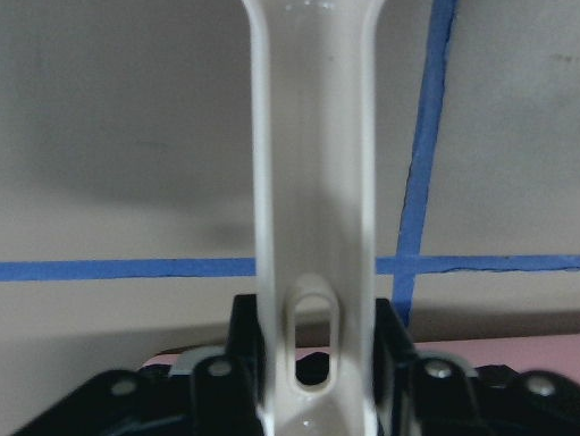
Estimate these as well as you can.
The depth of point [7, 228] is 21.4 centimeters.
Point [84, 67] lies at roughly 19.4 centimeters from the camera.
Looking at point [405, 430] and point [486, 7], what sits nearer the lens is point [405, 430].
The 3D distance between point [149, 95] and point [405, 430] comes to 15.1 centimeters.
